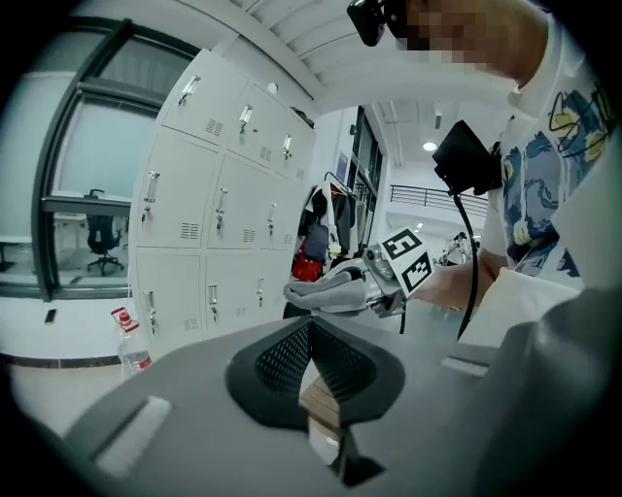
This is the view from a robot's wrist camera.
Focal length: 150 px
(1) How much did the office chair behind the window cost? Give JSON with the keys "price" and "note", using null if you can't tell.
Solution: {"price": null, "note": "The photo doesn't show what the chair cost, so I can't tell."}
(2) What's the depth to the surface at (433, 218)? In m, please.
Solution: Somewhere near 4.14 metres.
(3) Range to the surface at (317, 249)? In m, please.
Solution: 1.32 metres or so.
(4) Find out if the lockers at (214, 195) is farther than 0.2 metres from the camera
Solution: Yep
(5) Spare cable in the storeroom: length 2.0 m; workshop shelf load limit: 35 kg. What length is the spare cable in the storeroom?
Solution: The spare cable in the storeroom is 2.0 m long.
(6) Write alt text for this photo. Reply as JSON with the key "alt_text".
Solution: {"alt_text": "Fisheye view over a grey surface and a black gripper, with a person in a patterned shirt on the right and a bank of pale metal cabinets behind."}
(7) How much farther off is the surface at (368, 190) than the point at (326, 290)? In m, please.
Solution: 3.86 metres more distance.
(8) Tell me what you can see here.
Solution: A person in a patterned shirt stands to the right of a bank of pale lockers, with a black gripper in the foreground, clothes hanging on a rack and an office chair visible through a window.
